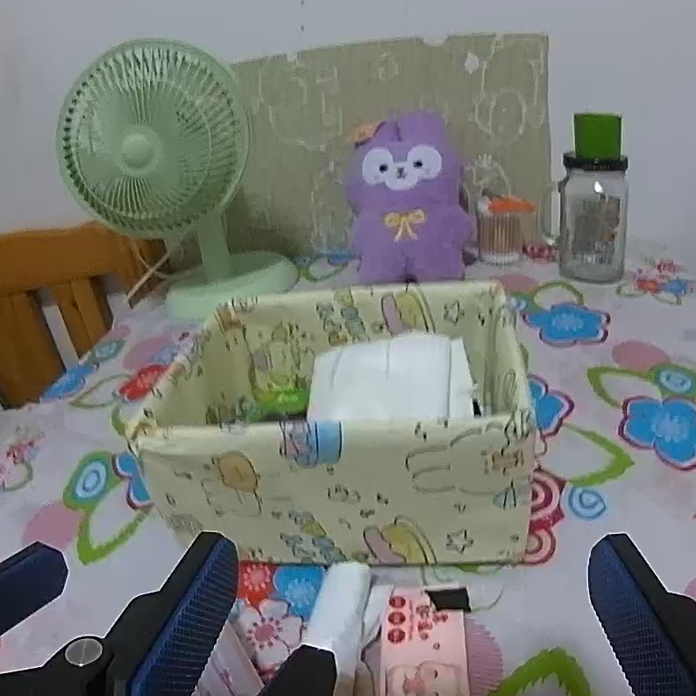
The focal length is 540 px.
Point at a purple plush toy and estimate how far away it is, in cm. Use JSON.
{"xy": [407, 202], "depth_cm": 56.3}
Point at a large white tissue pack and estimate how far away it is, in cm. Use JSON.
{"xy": [389, 372], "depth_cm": 28.7}
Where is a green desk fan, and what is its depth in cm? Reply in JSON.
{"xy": [152, 158], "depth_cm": 43.9}
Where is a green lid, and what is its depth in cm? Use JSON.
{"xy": [598, 137], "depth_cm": 48.4}
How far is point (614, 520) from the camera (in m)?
0.29
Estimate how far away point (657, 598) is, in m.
0.09
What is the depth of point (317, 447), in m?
0.23
